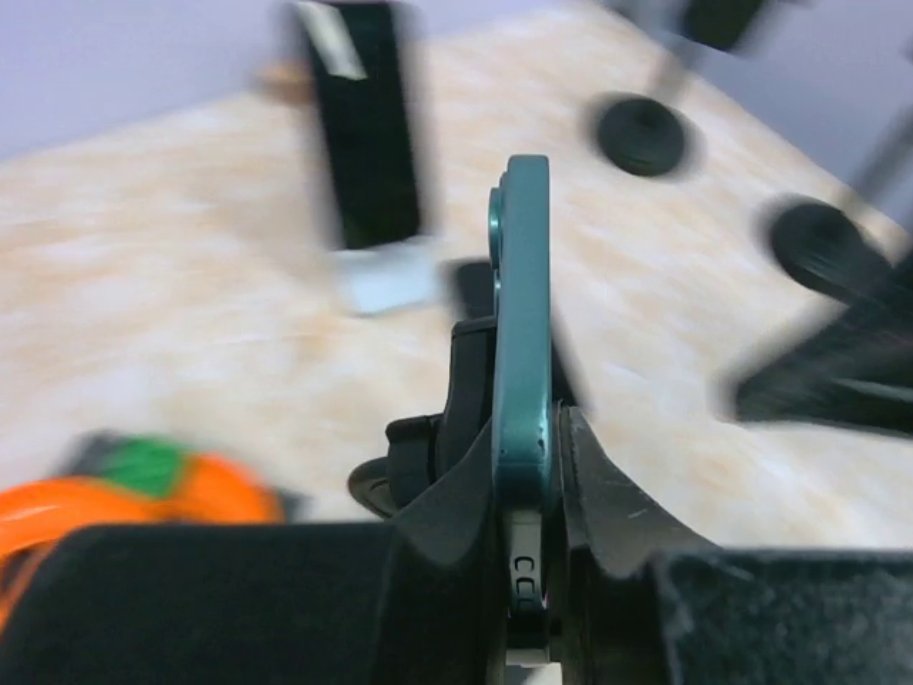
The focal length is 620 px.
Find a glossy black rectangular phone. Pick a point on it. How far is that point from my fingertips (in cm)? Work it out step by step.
Where the fingertips would meet: at (536, 423), depth ~ 14.9 cm
Glossy black rectangular phone: at (360, 103), depth ~ 36.8 cm
Ahead = object depth - fingertip depth = 36.8 - 14.9 = 21.9 cm
Right of the fingertips ~ -10.5 cm
Down from the fingertips ~ -16.2 cm
Distance = sqrt(ahead**2 + right**2 + down**2) = sqrt(21.9**2 + (-10.5)**2 + (-16.2)**2) = 29.2 cm
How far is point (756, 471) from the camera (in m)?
0.430
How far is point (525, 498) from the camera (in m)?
0.085
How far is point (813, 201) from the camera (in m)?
0.591
